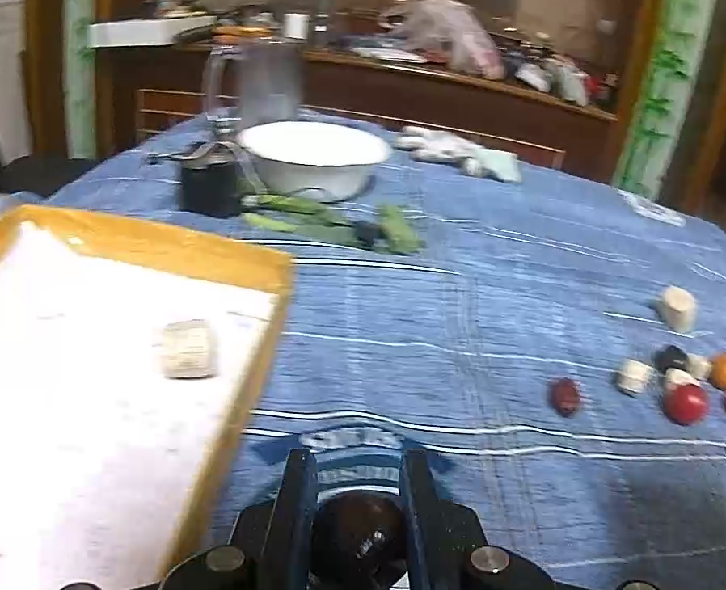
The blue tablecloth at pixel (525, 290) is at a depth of 39.7 centimetres.
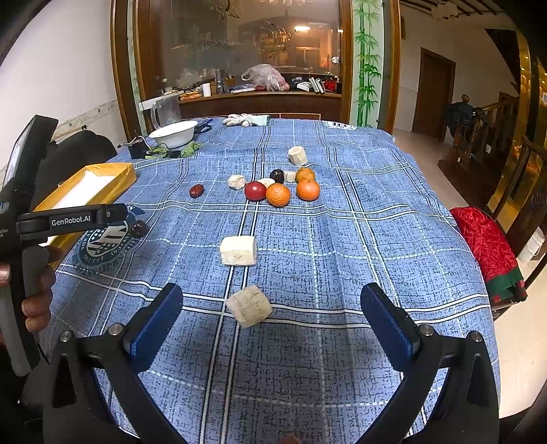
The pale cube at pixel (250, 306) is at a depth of 15.5 centimetres.
